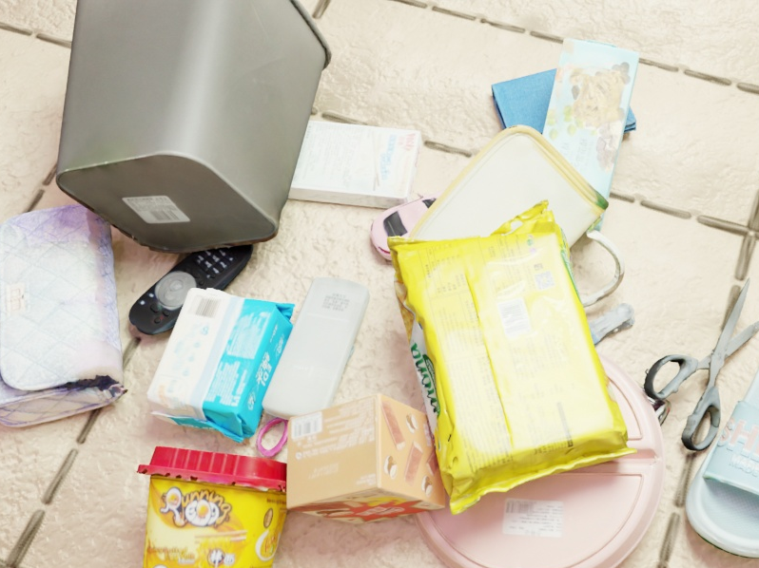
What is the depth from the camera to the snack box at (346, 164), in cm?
89.6
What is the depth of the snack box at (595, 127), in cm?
84.8
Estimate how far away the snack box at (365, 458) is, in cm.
71.8
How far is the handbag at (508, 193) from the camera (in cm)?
81.4
